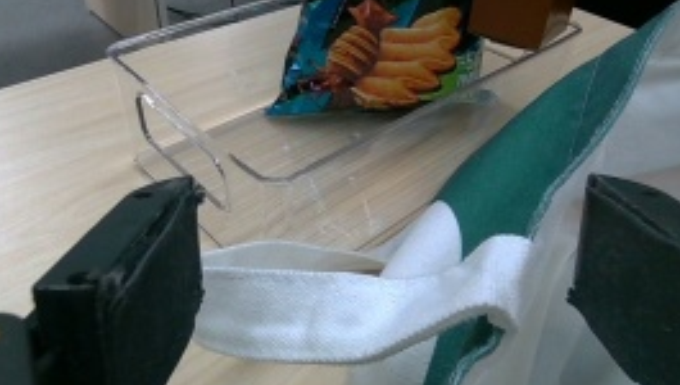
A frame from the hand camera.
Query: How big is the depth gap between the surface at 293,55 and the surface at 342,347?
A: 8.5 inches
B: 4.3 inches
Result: A
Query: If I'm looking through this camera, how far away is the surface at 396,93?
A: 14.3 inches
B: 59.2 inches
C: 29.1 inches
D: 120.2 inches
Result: A
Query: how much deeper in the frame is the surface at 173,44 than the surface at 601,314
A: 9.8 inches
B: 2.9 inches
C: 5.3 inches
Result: A
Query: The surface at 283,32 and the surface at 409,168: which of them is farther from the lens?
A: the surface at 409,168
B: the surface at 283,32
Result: B
